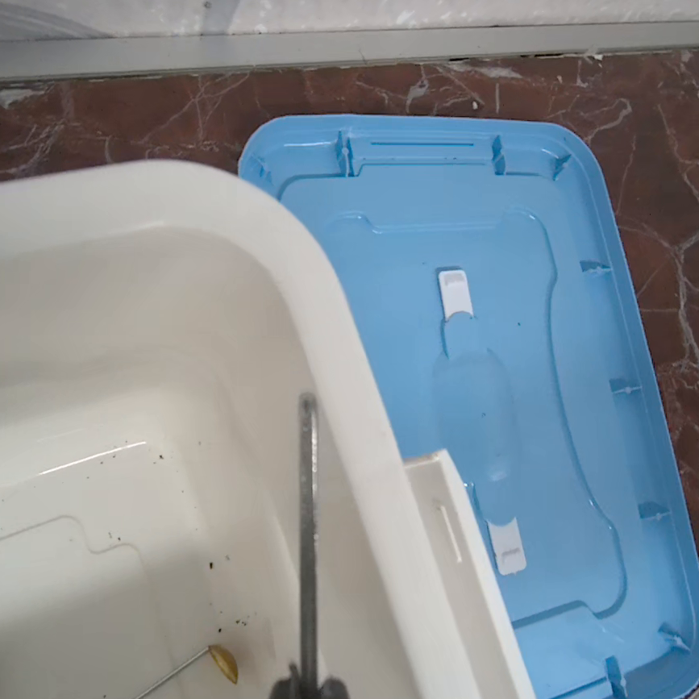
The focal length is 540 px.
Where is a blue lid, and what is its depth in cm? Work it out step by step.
Location: (462, 219)
Edge pixels: (390, 117), (698, 679)
Size in the image = sqrt((698 - 390)**2 + (679 - 117)**2) = 641 px
Real size ~ 35.9 cm
Distance = focal length * real size / size in the image = 540 * 35.9 / 641 = 30.2 cm
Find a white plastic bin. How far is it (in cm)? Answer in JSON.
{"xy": [48, 475], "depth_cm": 23.9}
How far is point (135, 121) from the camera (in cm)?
28.8
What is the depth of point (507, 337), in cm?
33.0
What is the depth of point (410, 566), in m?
0.110
